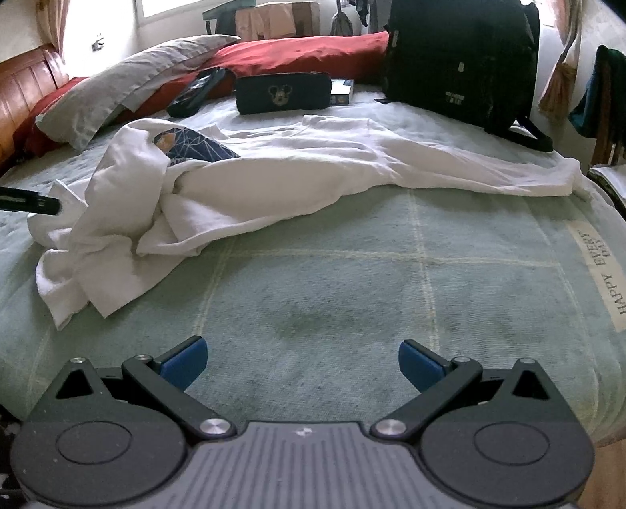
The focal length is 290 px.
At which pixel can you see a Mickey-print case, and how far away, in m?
(282, 95), 0.547 m

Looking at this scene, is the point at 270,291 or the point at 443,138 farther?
the point at 443,138

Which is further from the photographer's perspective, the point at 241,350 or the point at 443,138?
the point at 443,138

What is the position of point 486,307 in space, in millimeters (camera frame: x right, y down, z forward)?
(130, 38, 193)

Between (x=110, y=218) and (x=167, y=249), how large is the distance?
5.8 centimetres

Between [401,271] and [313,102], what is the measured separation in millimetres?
465

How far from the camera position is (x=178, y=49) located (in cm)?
76.0

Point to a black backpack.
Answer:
(458, 57)

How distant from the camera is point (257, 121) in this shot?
0.51 meters

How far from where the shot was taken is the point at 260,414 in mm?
149

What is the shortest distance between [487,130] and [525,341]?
0.47 m

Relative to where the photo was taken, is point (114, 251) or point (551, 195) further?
point (551, 195)

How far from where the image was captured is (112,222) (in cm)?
20.5

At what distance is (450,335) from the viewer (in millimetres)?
180

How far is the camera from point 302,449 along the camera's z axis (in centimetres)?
4.9

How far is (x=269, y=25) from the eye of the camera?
140.3cm

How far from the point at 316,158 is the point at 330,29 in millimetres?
1982

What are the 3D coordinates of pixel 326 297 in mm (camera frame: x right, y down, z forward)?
(9, 30, 205)

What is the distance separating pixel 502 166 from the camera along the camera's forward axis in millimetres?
354
